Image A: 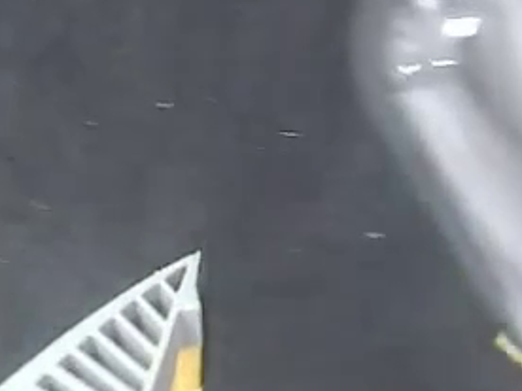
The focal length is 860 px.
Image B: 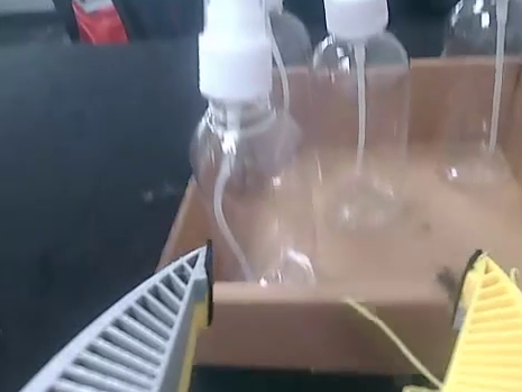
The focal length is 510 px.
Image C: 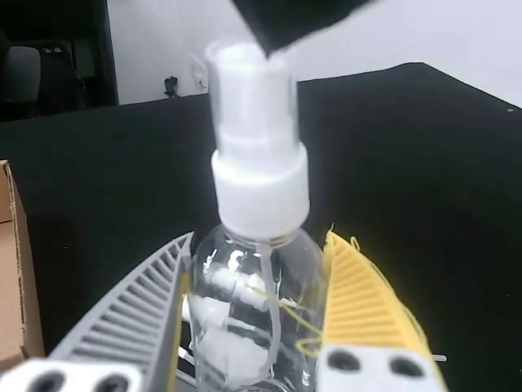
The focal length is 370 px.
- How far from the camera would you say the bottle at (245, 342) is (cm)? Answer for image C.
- 10.6 centimetres.
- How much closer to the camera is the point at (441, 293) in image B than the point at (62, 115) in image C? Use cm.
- 31.6 centimetres.
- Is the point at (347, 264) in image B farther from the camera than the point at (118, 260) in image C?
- No.
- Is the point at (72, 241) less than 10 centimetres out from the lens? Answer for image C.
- No.
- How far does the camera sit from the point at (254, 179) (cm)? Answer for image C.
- 9.0 centimetres.
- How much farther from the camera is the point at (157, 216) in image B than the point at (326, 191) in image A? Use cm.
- 10.1 centimetres.
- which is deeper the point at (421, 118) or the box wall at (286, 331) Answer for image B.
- The point at (421, 118).
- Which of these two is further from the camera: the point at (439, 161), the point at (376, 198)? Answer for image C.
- The point at (439, 161).
